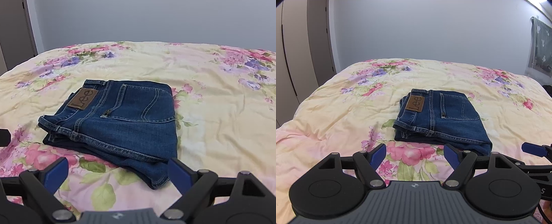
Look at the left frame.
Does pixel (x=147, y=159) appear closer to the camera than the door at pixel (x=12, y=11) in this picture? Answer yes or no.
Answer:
yes
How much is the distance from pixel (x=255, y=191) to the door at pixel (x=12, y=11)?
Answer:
302.4 centimetres
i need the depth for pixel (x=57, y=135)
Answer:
34.9 centimetres
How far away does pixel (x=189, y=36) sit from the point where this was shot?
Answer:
190.7 centimetres
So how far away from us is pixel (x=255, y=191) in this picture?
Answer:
7.3 centimetres
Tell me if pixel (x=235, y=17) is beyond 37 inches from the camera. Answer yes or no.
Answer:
yes
